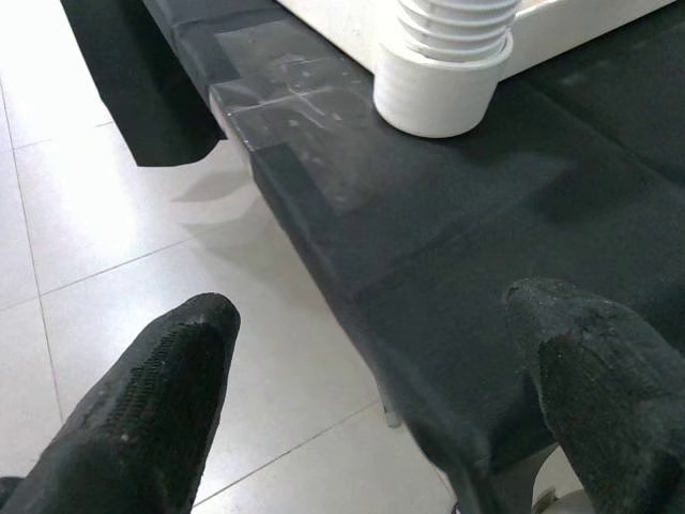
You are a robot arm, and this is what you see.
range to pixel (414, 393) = 17.6 cm
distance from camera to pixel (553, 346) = 7.9 cm
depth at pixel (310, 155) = 25.3 cm
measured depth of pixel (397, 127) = 25.6 cm
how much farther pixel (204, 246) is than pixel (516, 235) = 79.7 cm
